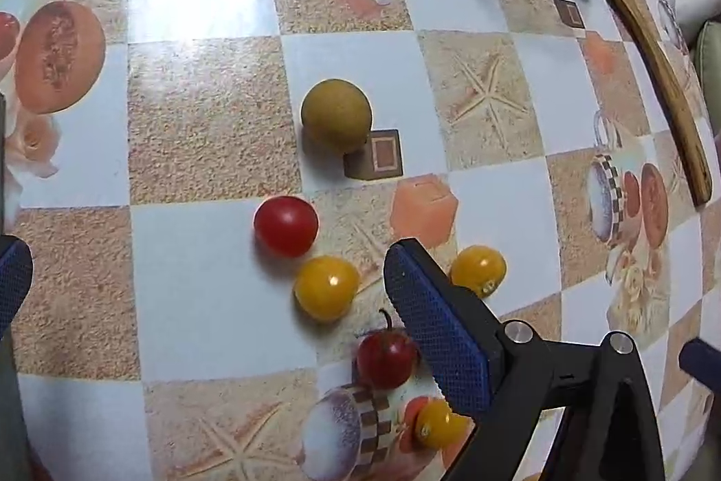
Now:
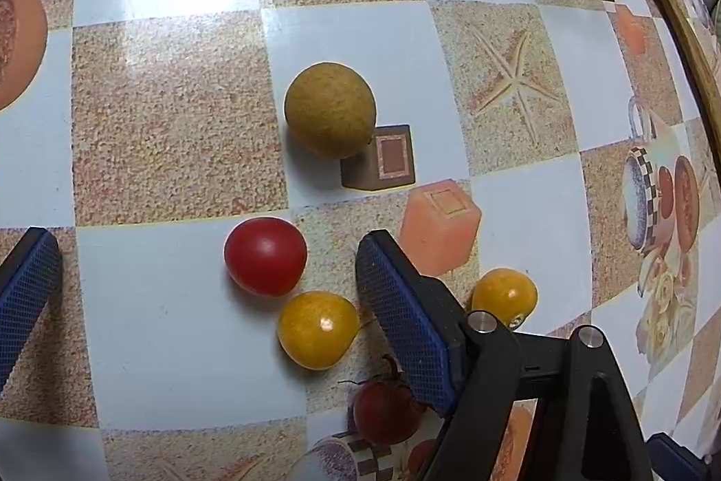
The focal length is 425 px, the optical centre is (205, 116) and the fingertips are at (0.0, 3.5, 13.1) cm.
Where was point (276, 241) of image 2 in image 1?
[295, 214]
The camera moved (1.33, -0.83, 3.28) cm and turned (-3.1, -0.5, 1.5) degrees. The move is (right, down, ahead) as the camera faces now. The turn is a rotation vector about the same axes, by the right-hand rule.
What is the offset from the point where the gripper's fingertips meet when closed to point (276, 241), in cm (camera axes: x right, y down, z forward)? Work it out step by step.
Match in image 1: (295, 214)
Lens distortion: small
With the camera's turn undone = (295, 214) rotated by (3.1, 0.5, -1.5) degrees = (300, 188)
Disparity in y = 188 - 241 = -53 px
Pixels from centre = 188 - 116 = 72 px
Depth = (focal length · move down - pixels from centre · move ahead) / disparity = (425 · (-0.83) - 72 · 3.28) / (-53) = (-352.75 - 236.16) / (-53) = -588.91 / (-53) = 11.1 cm
Right of the camera = (x - centre x) · depth / focal length = (276 - 205) · 11.1 / 425 = 1.9 cm
Down from the camera = (y - centre y) · depth / focal length = (241 - 116) · 11.1 / 425 = 3.3 cm
Offset = (right, down, depth) - fingertips = (1.9, 3.3, 11.1) - (0.0, 3.5, 13.1) = (1.9, -0.2, -2.0) cm
If I closed now, would that point be between the fingertips? yes
